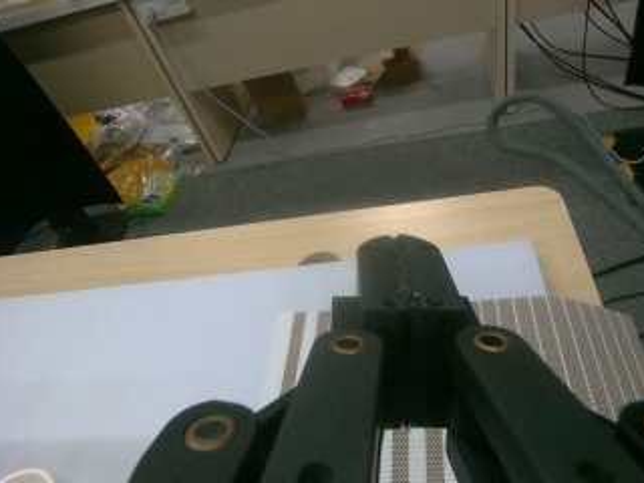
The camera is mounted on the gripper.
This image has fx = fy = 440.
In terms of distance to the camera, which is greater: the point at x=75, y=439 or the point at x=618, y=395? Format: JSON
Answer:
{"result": "point at x=75, y=439"}
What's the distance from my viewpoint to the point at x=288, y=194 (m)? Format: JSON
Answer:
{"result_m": 1.659}
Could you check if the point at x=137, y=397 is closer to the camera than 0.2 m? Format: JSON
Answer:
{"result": false}
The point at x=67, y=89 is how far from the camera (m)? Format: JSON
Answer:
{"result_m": 1.815}
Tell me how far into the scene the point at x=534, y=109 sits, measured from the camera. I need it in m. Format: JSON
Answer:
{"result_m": 1.570}
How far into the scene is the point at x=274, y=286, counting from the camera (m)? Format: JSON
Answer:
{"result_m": 0.424}
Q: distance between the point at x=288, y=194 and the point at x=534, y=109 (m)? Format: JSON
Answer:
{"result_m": 0.968}
